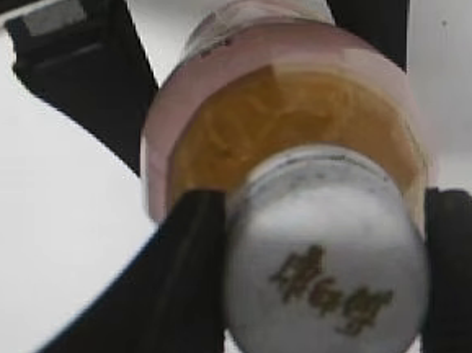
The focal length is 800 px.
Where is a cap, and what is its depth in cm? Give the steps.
Location: (325, 290)
Edge pixels: (226, 268), (428, 268)
Span in pixels = 428 − 226 = 202 px
Real span ≈ 2.6 cm
Depth = focal length × real span ÷ span in pixels = 800 × 2.6 ÷ 202 = 10.3 cm
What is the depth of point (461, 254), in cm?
9.6
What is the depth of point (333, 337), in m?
0.100
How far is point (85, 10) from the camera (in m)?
0.177
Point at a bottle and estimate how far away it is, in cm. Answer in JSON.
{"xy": [283, 113], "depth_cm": 13.2}
